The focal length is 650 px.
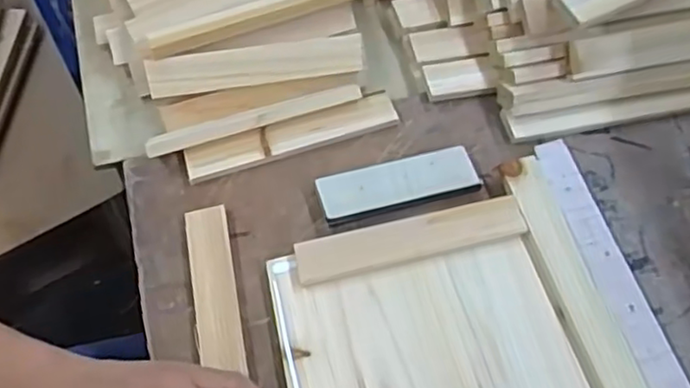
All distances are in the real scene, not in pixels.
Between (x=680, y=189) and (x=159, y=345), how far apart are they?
382 millimetres

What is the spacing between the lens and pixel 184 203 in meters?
0.457

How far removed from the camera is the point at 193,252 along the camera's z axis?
0.439 metres

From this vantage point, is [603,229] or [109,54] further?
[109,54]

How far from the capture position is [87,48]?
1.670 ft

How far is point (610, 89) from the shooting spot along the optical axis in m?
0.477

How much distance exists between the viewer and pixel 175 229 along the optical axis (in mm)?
448

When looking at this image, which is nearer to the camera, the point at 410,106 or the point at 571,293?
the point at 571,293

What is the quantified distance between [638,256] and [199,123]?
329 millimetres

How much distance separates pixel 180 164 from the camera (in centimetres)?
47.2

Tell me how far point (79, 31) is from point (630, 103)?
433 mm

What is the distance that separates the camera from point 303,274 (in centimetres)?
42.2

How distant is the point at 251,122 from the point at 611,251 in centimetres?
26.4

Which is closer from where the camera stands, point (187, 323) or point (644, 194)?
point (187, 323)

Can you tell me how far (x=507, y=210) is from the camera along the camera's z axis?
0.440 metres

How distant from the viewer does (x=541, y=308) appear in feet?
1.366

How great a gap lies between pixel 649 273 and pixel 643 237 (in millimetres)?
26

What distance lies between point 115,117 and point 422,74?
0.240 m

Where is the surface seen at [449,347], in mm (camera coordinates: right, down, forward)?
(66, 98, 412)

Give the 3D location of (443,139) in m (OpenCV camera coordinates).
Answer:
(0.073, -0.040, 0.484)

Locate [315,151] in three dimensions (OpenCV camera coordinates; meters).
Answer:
(-0.022, -0.031, 0.478)
